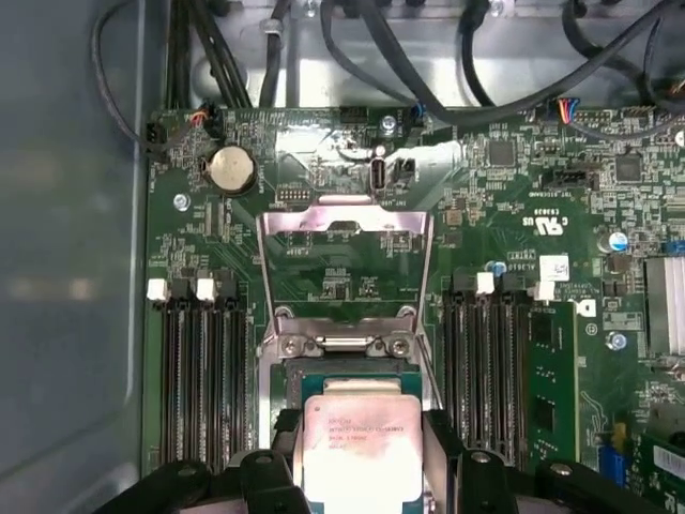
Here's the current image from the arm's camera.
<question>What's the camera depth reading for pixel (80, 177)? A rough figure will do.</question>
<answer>approx. 15 centimetres</answer>
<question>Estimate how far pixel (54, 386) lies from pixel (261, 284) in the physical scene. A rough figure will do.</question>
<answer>approx. 8 centimetres</answer>
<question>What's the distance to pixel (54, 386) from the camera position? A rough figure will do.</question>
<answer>approx. 14 centimetres</answer>
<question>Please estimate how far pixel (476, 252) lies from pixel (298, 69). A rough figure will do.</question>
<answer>approx. 13 centimetres</answer>
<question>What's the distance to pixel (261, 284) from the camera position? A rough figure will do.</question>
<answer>approx. 19 centimetres</answer>
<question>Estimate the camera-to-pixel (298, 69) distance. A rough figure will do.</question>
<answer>approx. 21 centimetres</answer>
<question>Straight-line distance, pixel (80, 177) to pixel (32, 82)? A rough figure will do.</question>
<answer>approx. 3 centimetres</answer>
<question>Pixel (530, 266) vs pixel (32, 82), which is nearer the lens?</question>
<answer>pixel (32, 82)</answer>
